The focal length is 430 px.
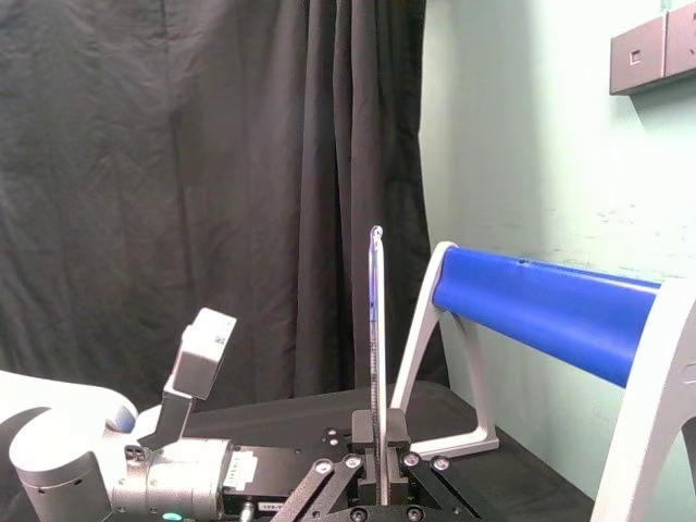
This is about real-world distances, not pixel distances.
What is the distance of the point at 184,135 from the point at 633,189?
1036 millimetres

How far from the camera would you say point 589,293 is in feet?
0.990

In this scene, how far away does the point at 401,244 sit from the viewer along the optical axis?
1.017 meters

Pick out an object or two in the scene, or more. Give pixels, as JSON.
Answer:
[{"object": "thermometer", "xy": [377, 327]}]

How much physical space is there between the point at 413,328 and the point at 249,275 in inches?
29.39

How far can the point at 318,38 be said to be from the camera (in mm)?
985

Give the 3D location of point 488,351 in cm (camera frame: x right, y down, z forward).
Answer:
(34.4, 21.2, 107.8)

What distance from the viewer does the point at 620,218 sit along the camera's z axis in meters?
0.694

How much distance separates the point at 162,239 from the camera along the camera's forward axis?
1181 mm

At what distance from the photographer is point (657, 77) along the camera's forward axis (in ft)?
1.933

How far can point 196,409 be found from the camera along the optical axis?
4.027 feet

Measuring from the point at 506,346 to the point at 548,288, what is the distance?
72.2 centimetres

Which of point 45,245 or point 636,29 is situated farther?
point 45,245

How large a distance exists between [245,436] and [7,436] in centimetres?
32.6

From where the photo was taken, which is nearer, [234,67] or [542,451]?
[542,451]

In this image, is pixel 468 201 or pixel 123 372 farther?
pixel 123 372

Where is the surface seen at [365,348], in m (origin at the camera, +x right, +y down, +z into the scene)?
(0.029, 0.174, 0.922)

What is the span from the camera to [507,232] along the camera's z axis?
0.969 m
